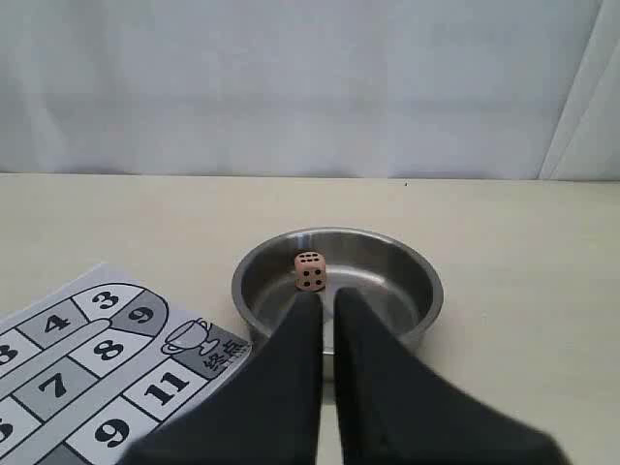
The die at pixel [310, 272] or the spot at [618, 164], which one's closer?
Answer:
The die at pixel [310, 272] is closest.
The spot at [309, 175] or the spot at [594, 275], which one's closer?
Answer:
The spot at [594, 275] is closest.
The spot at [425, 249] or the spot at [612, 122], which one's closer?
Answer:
The spot at [425, 249] is closest.
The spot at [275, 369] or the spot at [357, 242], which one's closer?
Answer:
The spot at [275, 369] is closest.
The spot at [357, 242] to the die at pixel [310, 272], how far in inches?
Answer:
Roughly 2.5 inches.
